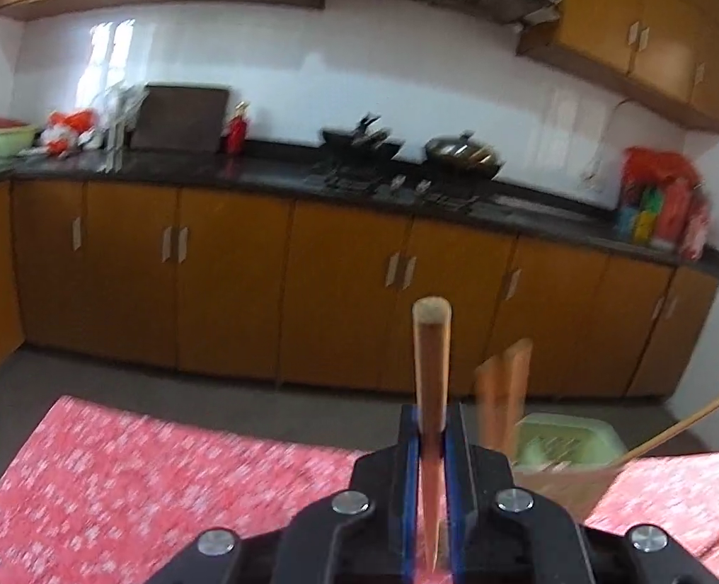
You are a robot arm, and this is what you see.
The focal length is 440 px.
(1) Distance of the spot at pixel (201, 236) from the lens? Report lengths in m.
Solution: roughly 1.34 meters
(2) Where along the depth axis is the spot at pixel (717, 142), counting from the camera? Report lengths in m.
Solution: roughly 1.57 meters
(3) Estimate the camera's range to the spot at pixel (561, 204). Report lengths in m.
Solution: roughly 1.94 meters
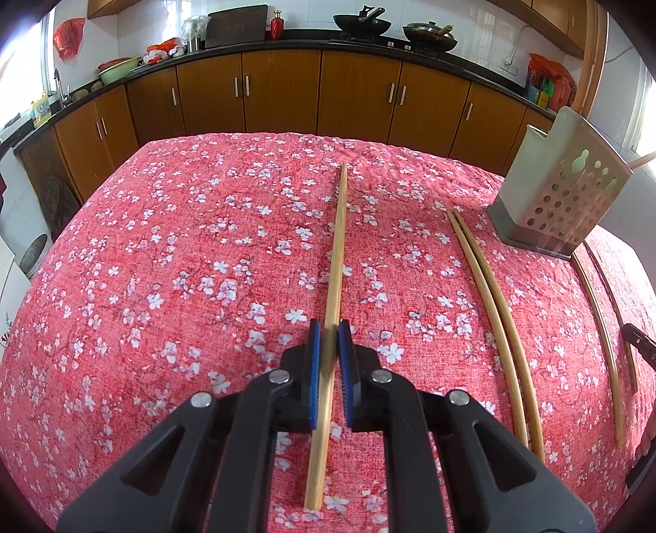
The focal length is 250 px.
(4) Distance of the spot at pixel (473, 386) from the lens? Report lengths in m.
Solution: roughly 0.11 meters
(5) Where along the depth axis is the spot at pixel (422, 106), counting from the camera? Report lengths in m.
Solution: roughly 1.02 meters
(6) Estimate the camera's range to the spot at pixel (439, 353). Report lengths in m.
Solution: roughly 0.13 meters
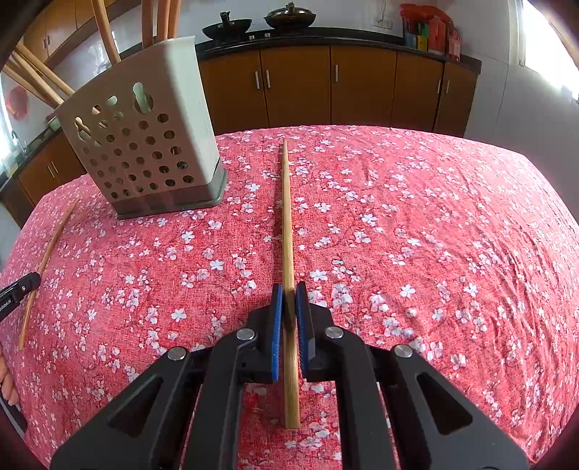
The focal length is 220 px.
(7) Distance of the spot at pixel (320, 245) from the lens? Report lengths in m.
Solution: roughly 0.15 meters
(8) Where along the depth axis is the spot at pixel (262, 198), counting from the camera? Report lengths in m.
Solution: roughly 0.19 meters
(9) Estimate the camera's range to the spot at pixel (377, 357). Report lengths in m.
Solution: roughly 0.07 meters
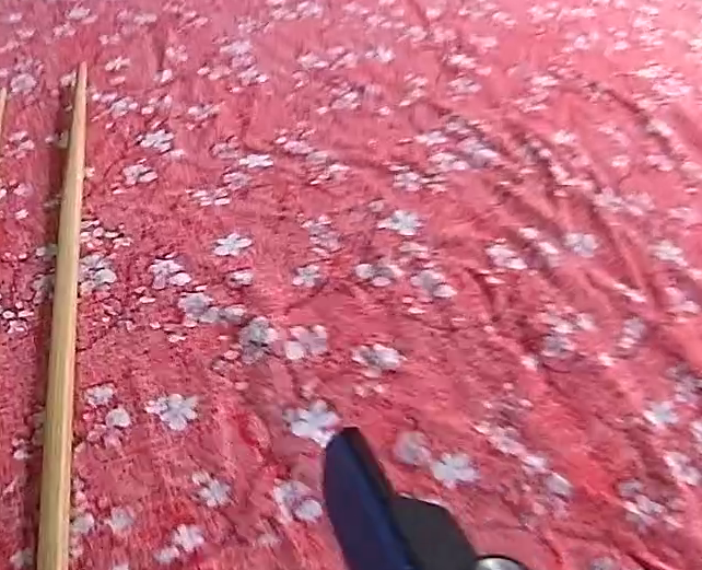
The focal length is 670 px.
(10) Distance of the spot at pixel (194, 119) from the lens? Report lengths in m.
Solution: roughly 0.25 meters
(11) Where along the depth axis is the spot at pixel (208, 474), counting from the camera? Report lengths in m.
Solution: roughly 0.16 meters
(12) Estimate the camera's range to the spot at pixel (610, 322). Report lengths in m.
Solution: roughly 0.20 meters
